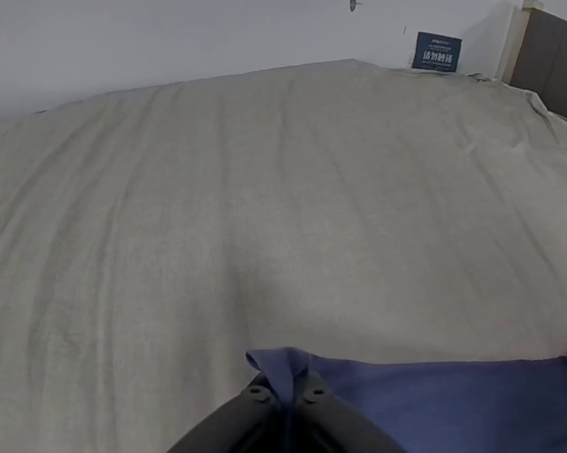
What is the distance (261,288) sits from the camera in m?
0.276

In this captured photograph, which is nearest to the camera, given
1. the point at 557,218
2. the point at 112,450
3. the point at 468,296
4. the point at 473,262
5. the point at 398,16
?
the point at 112,450

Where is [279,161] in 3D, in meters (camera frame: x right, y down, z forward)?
(-0.005, -0.088, 0.414)

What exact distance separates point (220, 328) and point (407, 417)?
16.3 centimetres

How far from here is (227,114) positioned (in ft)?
1.714

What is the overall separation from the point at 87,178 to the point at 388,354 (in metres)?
0.440

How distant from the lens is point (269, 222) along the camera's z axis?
0.334 meters

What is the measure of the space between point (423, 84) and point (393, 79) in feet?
0.258

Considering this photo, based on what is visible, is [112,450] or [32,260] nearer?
[112,450]

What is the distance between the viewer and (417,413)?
0.601 ft

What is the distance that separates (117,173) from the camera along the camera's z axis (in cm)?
39.8

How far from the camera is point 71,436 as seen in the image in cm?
16.9

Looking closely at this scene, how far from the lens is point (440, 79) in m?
0.727

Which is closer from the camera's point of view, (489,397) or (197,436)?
(197,436)

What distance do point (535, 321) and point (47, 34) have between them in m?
1.095

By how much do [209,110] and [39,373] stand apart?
48.6 cm

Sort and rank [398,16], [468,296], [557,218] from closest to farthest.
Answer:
[468,296] < [557,218] < [398,16]

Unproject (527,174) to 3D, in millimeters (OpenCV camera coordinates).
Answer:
(415, -92, 420)

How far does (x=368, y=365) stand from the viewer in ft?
0.693

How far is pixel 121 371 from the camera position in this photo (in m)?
0.213

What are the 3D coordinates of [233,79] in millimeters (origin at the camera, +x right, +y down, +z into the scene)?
(-116, -341, 665)

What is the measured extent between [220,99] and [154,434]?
56.4 cm
